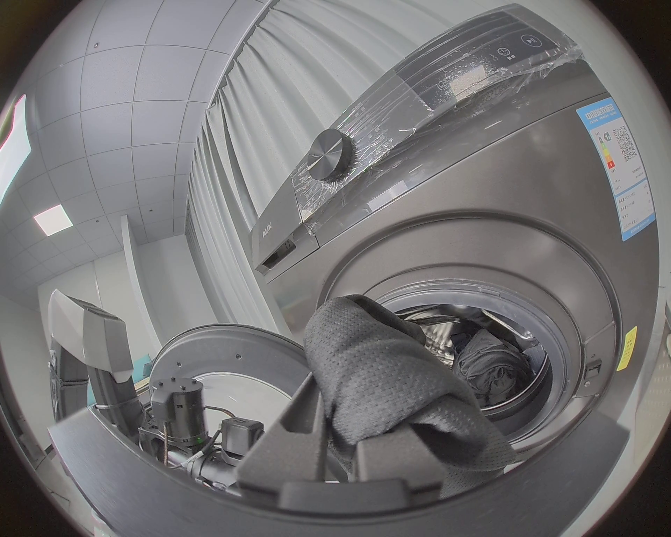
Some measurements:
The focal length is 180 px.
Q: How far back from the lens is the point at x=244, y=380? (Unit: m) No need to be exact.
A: 0.27 meters.
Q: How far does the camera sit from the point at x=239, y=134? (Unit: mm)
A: 1146 millimeters.
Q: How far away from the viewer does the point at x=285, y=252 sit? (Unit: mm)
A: 299 millimeters.
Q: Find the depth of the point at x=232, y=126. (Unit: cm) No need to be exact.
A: 118 centimeters.
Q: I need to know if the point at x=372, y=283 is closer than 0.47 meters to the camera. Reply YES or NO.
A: YES.
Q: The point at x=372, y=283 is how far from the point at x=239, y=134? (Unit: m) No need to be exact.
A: 1.65 meters.
